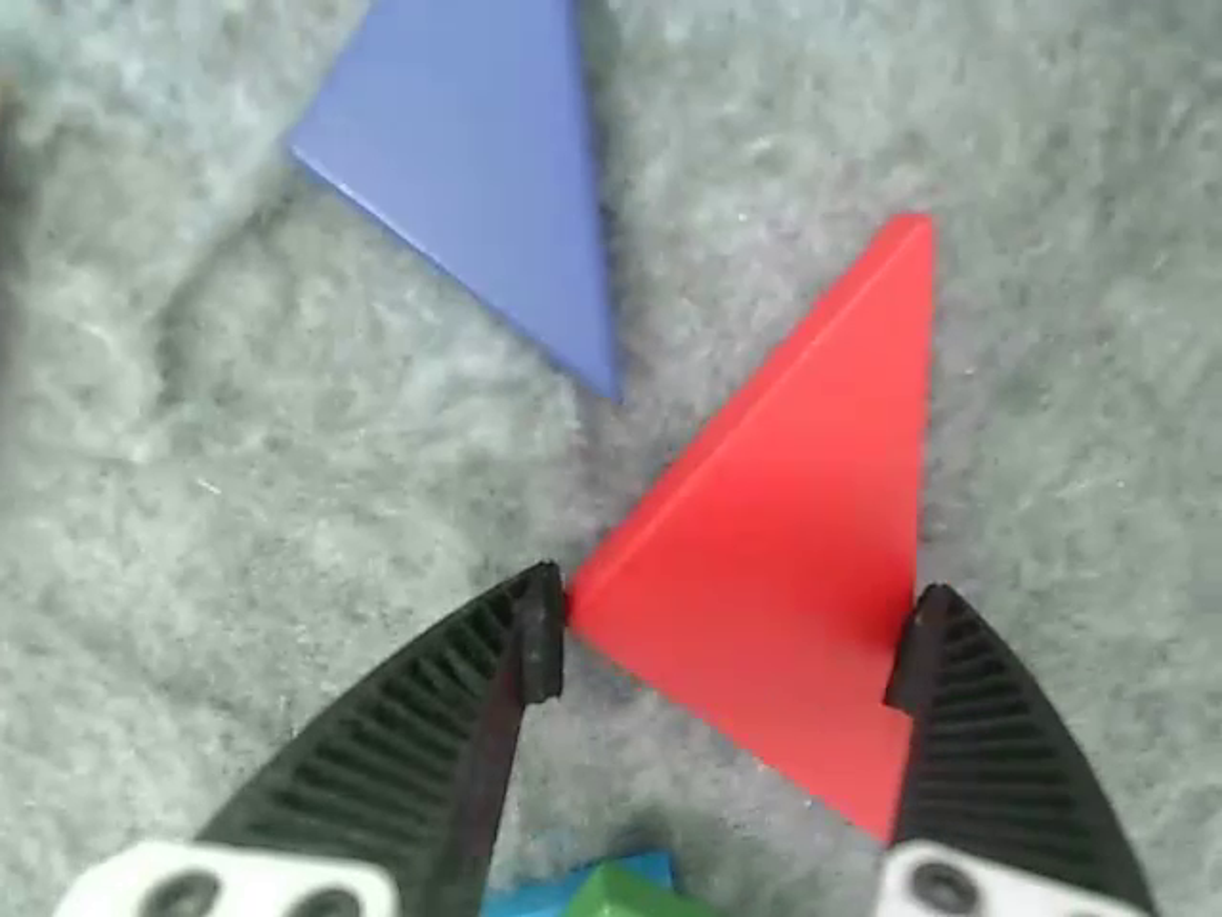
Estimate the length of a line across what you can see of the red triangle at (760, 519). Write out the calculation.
Real size ≈ 3.7 cm
Edge pixels: (633, 512), (917, 528)
Size in pixels = √((917 − 633)² + (528 − 512)²) = 284 px
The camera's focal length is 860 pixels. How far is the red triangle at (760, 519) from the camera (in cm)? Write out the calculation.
Distance = focal length × real size / size in pixels = 860 × 3.7 / 284 = 11.2 cm
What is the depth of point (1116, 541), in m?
0.125
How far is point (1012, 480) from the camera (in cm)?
12.1
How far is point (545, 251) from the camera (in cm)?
9.9
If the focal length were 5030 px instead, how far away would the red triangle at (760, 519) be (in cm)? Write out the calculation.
Distance = focal length × real size / size in pixels = 5030 × 3.7 / 284 = 65.5 cm
